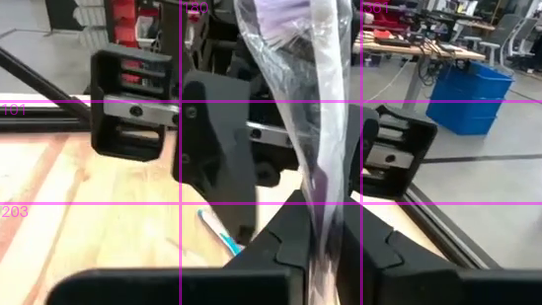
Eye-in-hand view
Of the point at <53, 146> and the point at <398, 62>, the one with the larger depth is the point at <398, 62>.
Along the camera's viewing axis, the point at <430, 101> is 332.0 cm out.
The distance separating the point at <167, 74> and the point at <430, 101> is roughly 365.7 cm.
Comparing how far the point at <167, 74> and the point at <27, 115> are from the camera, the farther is the point at <27, 115>.
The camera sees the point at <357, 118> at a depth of 16.2 cm.
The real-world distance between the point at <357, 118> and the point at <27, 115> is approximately 66.7 cm.
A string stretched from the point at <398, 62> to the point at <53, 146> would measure 542.6 cm.
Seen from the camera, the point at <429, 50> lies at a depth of 250.3 cm.
